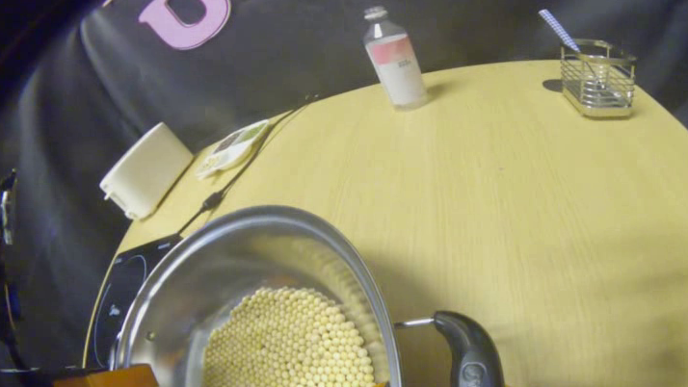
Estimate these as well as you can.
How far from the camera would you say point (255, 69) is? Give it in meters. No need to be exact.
It's 0.66 m away.
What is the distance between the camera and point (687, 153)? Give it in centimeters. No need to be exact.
Depth: 19 cm.
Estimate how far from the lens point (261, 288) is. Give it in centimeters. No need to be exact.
Its depth is about 26 cm.
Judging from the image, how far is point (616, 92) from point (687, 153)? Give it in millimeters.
That's roughly 122 mm.
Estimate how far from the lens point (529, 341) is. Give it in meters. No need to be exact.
That's 0.15 m.
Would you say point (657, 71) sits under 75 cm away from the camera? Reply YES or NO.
YES.
